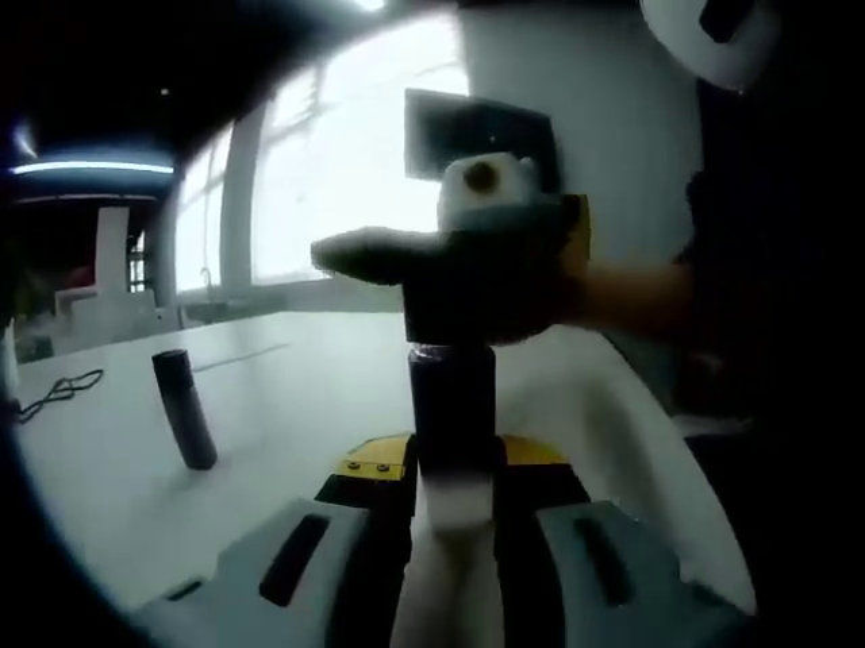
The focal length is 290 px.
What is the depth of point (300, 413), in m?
0.233
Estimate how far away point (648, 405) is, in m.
0.198
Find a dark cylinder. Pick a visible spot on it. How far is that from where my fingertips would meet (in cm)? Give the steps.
Where the fingertips would meet: at (435, 423), depth: about 12.4 cm
Dark cylinder: at (452, 377), depth: about 9.6 cm
Forward = object depth - fingertip depth = 9.6 - 12.4 = -2.8 cm
Right of the fingertips: about 0.6 cm
Down from the fingertips: about -2.9 cm
Straight-line distance = sqrt(forward^2 + right^2 + down^2) = sqrt((-2.8)^2 + 0.6^2 + (-2.9)^2) = 4.1 cm
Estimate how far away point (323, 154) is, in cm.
153.2
